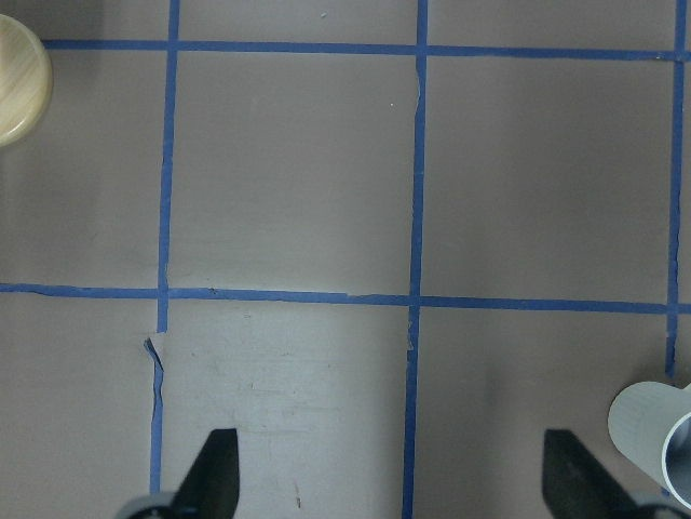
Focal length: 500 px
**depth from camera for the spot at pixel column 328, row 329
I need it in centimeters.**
47.6 centimeters

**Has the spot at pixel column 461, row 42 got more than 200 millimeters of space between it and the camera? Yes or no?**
yes

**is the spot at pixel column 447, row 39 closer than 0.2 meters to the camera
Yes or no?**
no

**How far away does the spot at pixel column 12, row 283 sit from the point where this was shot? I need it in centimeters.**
48.4 centimeters

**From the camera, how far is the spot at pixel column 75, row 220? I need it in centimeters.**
48.4 centimeters

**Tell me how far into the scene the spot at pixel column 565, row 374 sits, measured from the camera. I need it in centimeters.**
46.9 centimeters

